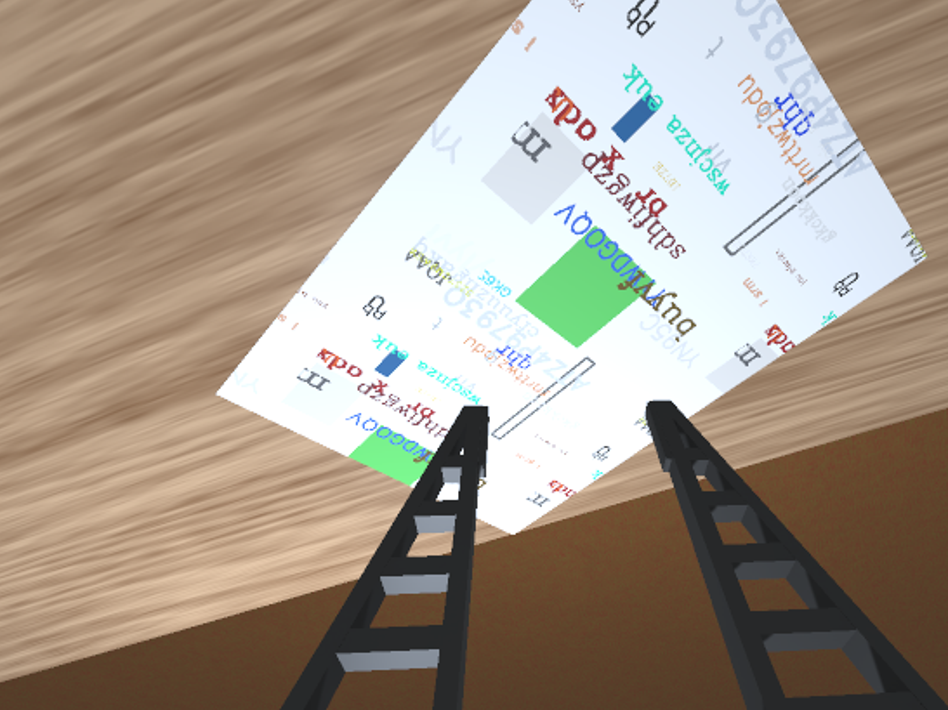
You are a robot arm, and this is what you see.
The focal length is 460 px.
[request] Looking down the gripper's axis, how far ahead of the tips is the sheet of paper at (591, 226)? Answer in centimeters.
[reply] 10.3 cm
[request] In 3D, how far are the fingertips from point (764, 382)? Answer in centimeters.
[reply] 18.9 cm
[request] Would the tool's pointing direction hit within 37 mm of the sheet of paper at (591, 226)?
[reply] yes
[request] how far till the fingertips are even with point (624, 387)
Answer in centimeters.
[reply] 10.4 cm
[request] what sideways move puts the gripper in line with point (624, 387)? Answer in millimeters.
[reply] 45 mm right
